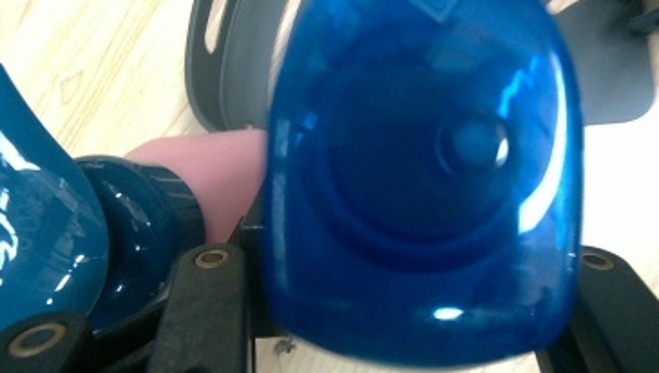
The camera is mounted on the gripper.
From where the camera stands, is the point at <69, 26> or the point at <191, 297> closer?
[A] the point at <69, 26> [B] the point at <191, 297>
[B]
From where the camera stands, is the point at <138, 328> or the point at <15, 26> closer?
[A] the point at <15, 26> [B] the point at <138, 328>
[B]
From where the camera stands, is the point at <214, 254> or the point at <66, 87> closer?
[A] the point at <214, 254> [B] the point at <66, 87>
[A]
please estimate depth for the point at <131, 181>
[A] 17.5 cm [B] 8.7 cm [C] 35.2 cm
[B]
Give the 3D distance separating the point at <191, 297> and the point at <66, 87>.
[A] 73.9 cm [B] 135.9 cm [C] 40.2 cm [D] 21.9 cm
[D]
